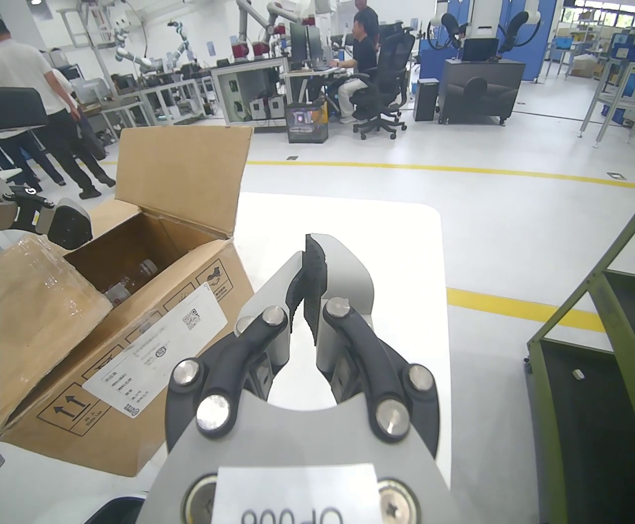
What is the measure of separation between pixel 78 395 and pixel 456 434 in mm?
959

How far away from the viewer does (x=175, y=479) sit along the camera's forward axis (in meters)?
0.046

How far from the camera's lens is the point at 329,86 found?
9.930 ft

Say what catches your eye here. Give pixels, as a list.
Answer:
- clear jar [134,278]

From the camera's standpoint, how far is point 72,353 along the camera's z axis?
0.178 metres

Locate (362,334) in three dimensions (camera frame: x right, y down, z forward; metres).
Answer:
(0.018, 0.027, 0.077)

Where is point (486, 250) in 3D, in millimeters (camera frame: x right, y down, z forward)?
(1012, -14, 1289)

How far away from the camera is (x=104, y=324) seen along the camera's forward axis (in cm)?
20.4

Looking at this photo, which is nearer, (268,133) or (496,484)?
(496,484)

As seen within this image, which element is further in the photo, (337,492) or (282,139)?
(282,139)

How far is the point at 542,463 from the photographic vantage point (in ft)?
1.956

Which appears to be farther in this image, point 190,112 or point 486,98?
point 190,112

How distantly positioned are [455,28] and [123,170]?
3790 millimetres

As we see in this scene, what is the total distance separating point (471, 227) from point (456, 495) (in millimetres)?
1348

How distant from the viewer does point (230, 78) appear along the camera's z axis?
3203 mm

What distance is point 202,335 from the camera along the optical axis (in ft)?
0.891

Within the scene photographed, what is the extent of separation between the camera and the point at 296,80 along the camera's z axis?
9.169 ft

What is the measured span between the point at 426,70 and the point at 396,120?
1.393 m
